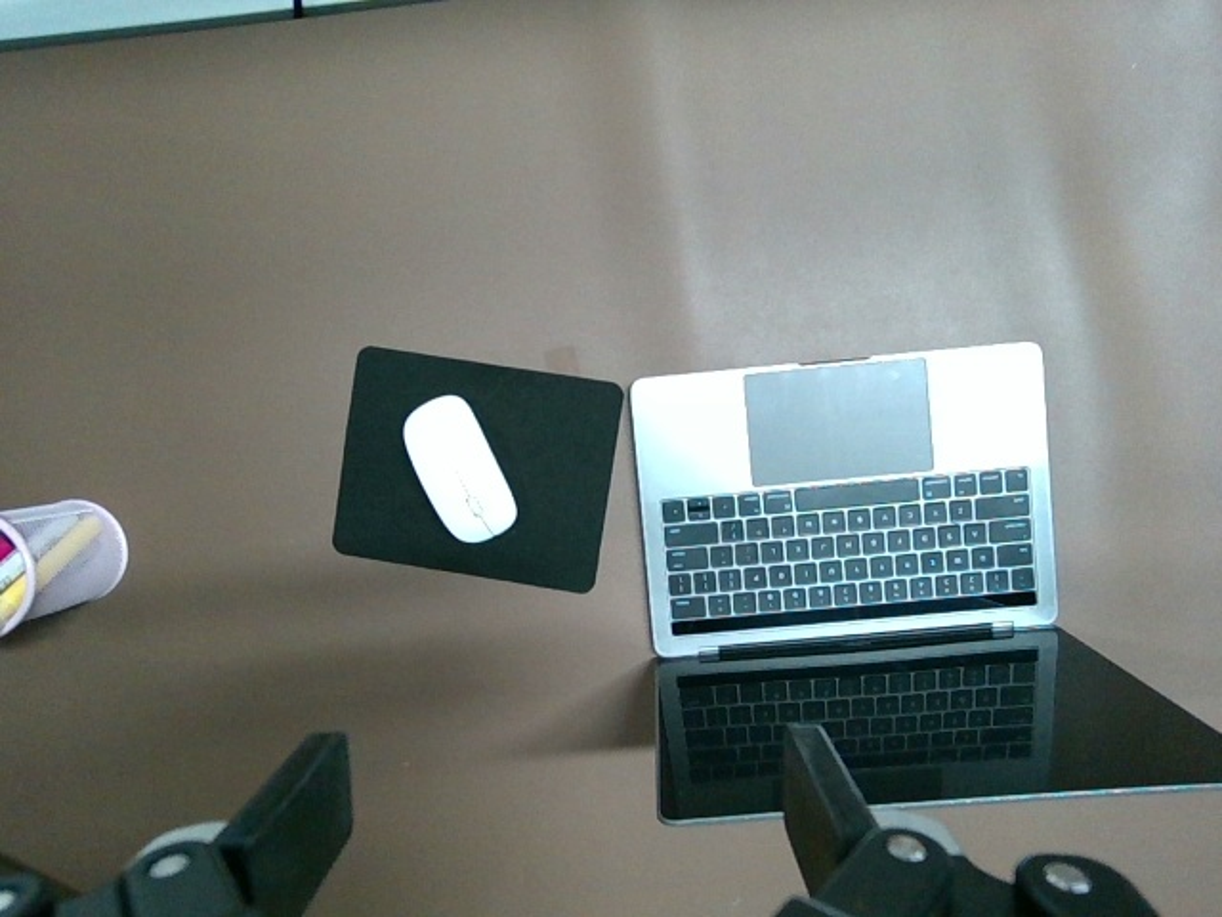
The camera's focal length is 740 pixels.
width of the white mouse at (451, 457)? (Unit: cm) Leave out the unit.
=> 5.6
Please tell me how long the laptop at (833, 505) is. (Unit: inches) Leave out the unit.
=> 11.8
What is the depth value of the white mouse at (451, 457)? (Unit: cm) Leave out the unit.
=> 54.0
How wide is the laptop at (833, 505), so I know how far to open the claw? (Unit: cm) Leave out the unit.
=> 20.9
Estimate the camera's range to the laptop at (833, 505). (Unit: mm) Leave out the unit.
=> 546
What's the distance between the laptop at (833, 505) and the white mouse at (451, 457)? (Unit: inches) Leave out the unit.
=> 11.1
